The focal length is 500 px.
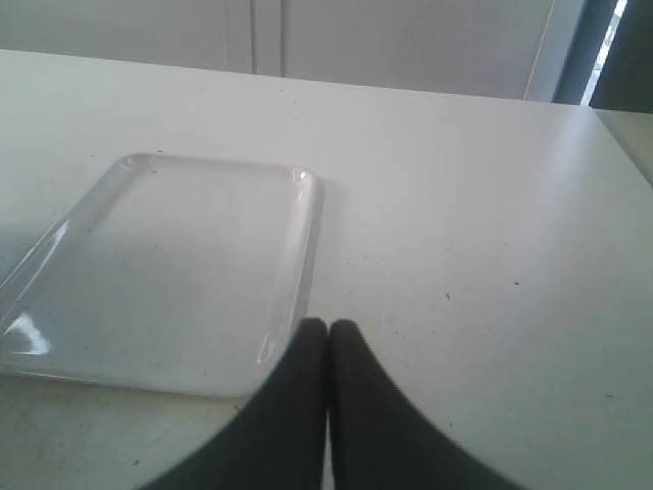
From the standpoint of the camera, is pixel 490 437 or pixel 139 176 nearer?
pixel 490 437

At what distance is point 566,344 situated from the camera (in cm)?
33.1

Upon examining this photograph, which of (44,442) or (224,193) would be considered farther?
(224,193)

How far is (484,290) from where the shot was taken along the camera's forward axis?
37.0cm

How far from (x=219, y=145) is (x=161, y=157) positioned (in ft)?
0.205

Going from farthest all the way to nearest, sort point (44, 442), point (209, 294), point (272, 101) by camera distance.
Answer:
1. point (272, 101)
2. point (209, 294)
3. point (44, 442)

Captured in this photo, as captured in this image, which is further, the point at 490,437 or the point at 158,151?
the point at 158,151

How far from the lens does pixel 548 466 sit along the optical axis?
0.262m

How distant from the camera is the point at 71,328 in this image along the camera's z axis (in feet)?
1.064

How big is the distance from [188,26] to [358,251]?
2.339ft

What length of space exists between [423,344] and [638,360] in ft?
0.445

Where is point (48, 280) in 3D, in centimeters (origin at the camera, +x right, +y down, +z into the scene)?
(-19.8, 3.9, 36.3)

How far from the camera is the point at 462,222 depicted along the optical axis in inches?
17.24

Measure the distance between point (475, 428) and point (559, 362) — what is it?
0.081 meters

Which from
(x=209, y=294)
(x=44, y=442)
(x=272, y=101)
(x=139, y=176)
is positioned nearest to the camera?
(x=44, y=442)

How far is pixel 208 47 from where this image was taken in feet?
3.123

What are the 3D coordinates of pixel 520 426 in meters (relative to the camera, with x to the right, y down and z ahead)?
(0.108, 0.111, 0.281)

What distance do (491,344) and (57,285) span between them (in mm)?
301

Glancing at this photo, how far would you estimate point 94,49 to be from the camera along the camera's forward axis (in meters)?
0.970

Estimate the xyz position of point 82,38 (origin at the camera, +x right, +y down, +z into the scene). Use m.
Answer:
(-0.459, -0.353, 0.960)

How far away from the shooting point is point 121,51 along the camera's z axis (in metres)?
0.970

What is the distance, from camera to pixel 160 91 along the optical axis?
0.654m

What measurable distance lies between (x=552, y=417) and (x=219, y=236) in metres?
0.265
